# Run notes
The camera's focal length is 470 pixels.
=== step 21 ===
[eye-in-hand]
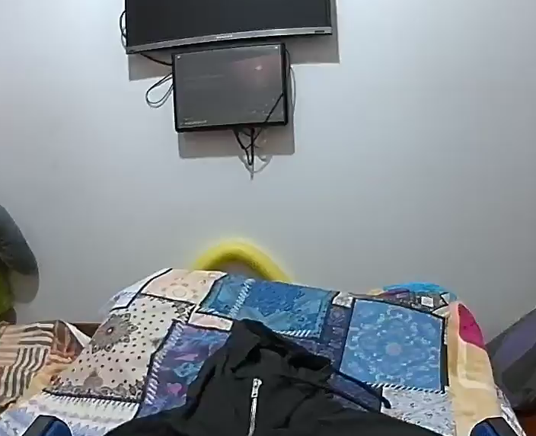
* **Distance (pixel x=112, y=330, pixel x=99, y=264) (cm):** 101.8
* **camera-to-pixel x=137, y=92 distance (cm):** 164.1
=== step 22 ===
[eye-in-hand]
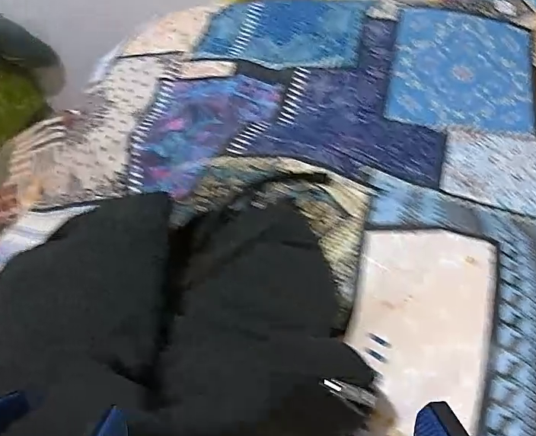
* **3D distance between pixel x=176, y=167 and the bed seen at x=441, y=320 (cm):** 32.7
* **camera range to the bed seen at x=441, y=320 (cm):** 25.4
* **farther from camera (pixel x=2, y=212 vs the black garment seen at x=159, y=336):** pixel x=2, y=212
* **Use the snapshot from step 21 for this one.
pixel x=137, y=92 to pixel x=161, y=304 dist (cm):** 101.3
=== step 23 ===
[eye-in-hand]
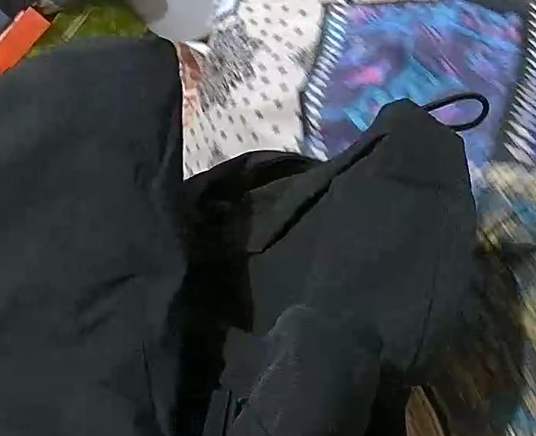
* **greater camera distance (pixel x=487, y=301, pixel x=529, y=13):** pixel x=529, y=13
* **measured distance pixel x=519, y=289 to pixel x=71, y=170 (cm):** 20.1
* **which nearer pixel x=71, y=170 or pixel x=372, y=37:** pixel x=71, y=170
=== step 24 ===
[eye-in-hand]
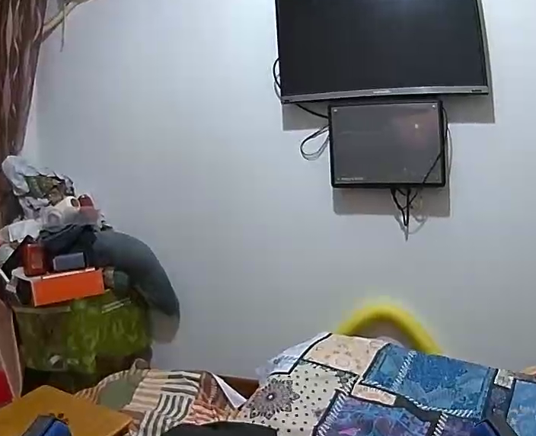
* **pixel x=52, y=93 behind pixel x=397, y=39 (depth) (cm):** 64.9
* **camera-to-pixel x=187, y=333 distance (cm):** 194.4
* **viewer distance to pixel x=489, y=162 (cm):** 144.8
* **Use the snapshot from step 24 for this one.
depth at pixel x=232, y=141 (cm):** 179.0
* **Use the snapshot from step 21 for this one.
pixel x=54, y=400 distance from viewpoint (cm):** 72.6
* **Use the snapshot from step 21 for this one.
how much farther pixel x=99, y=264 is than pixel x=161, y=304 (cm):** 87.6
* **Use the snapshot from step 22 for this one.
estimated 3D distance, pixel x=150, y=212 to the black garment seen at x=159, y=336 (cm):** 10.6
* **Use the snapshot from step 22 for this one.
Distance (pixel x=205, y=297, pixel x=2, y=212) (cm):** 78.6
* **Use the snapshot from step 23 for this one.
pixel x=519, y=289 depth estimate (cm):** 20.0
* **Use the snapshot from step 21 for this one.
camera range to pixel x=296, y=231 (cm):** 168.0
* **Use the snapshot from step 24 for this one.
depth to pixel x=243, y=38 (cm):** 173.3
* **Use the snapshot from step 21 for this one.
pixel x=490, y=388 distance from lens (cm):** 75.8
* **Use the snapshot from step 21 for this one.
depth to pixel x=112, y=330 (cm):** 83.2
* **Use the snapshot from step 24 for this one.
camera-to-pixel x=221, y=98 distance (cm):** 179.0
